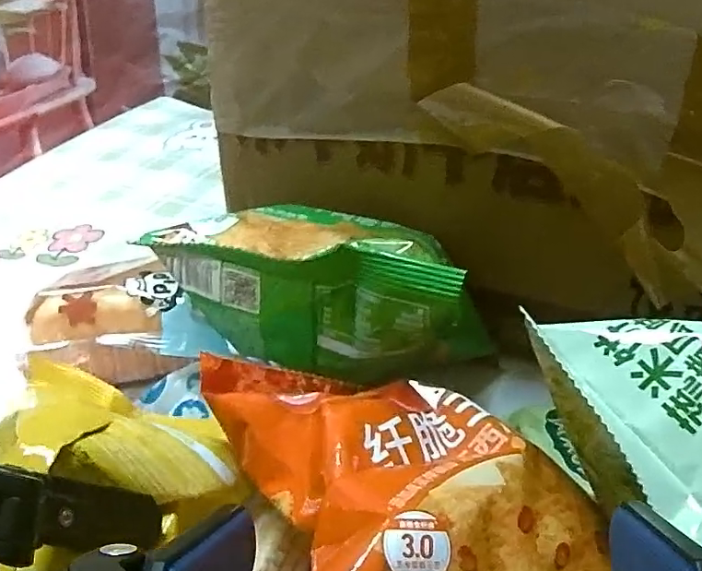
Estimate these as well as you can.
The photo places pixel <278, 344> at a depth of 11 inches.
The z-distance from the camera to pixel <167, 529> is 8 inches.
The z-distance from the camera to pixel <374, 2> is 11 inches.
